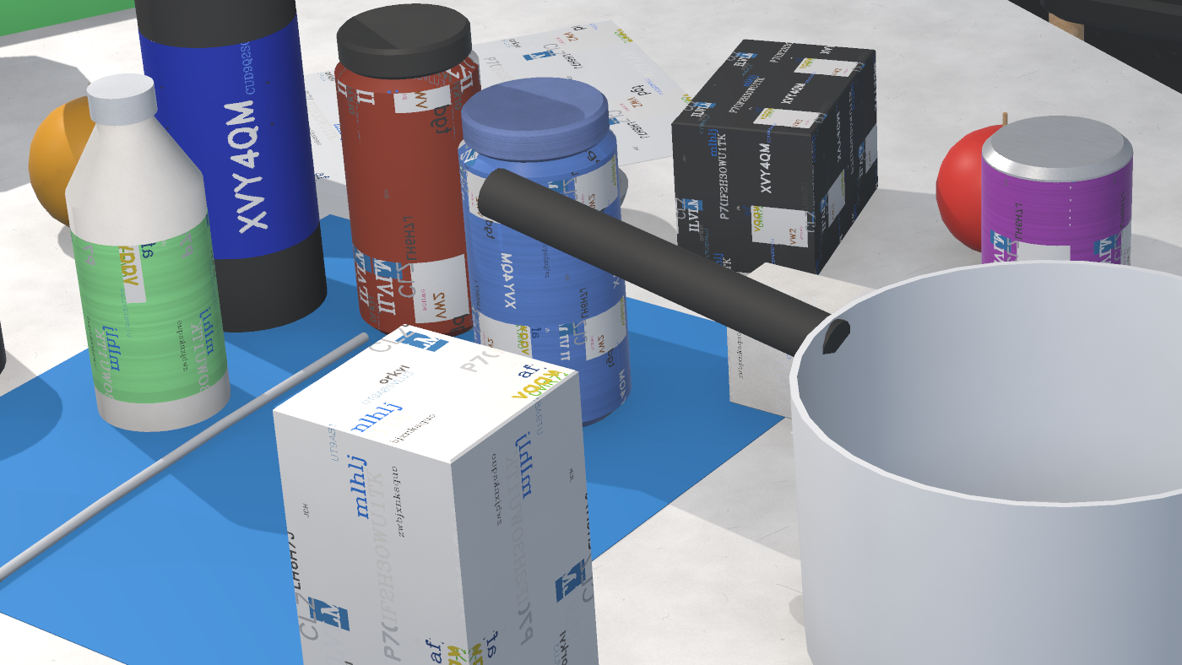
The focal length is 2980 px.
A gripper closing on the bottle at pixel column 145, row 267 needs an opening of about 0.06 m.
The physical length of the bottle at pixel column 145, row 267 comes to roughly 0.17 m.
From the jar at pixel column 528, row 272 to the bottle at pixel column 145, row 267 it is 0.17 m.
